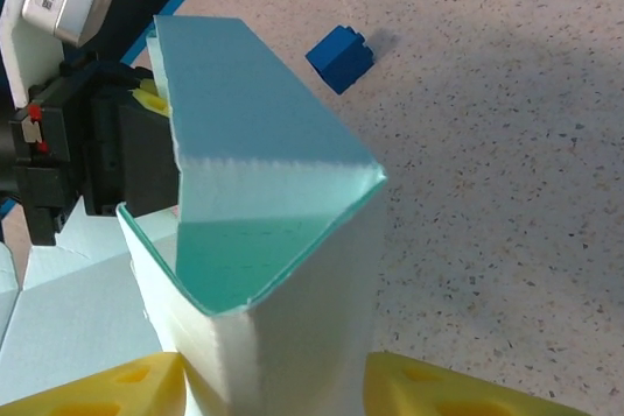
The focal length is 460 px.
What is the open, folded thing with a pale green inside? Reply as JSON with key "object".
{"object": "cardboard box"}
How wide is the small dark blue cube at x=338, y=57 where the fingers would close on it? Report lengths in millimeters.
44 mm
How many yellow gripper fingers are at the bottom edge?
There are two yellow gripper fingers at the bottom edge.
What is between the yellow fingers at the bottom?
the open box
